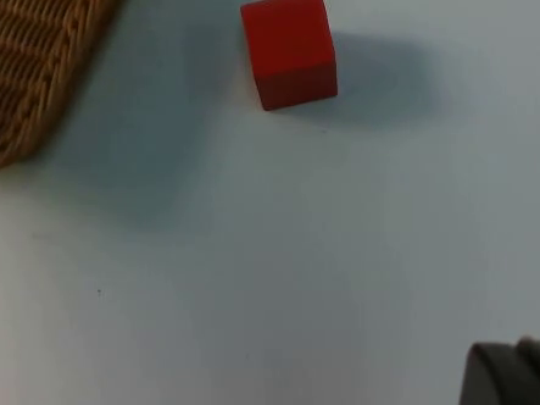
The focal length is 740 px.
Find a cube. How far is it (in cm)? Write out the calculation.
Pixel: (287, 27)
Opposite edges: (249, 59), (331, 40)
Size in pixels = √((331 - 249)² + (59 - 40)²) = 84 px
Actual size ≈ 4.8 cm
Depth = focal length · actual size / size in pixels = 740 · 4.8 / 84 = 42.3 cm
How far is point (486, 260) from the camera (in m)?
0.421
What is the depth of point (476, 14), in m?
0.470
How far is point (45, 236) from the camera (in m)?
0.468
